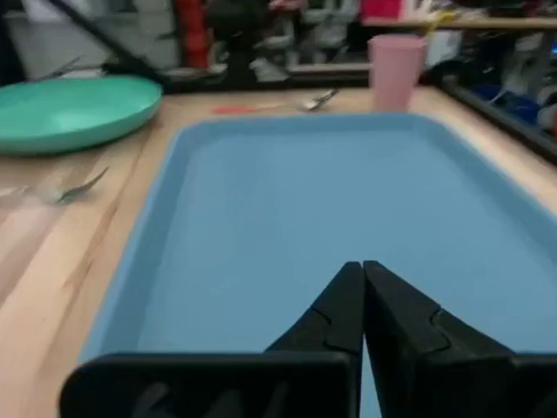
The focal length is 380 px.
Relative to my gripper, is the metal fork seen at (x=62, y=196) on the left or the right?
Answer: left
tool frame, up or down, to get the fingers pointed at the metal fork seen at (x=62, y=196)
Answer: down
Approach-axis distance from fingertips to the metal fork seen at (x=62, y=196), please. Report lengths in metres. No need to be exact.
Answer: 0.26 metres
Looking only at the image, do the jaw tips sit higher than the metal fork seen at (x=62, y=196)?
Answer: no
